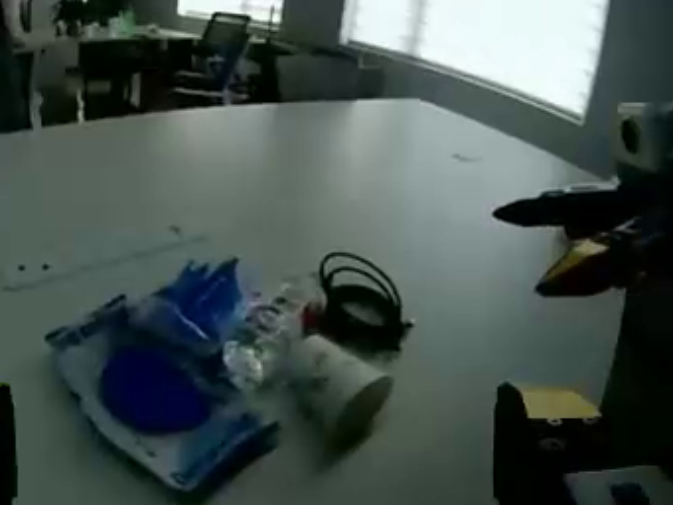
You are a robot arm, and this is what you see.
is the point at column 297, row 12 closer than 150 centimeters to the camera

no

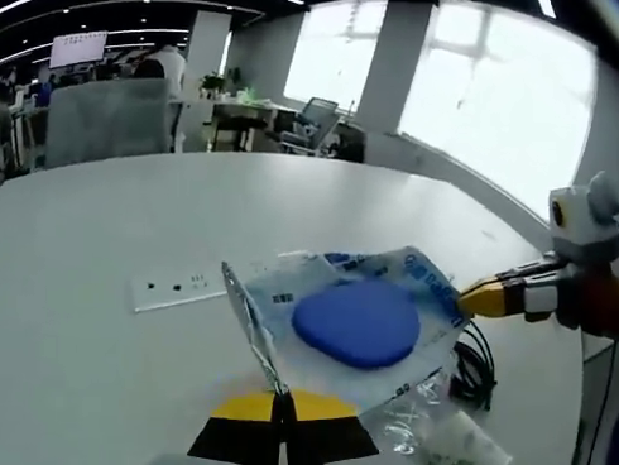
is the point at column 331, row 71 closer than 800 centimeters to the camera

yes

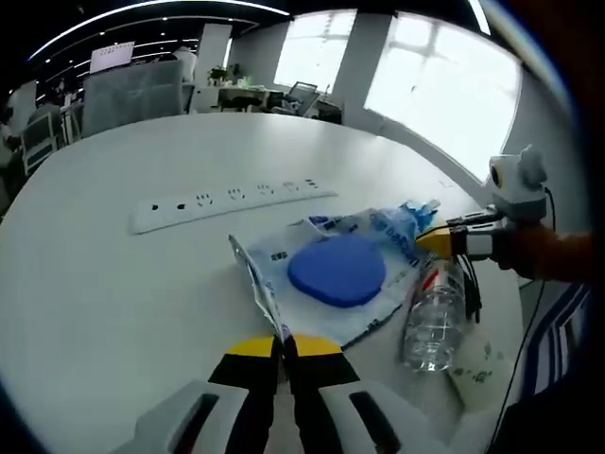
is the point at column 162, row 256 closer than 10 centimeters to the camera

no

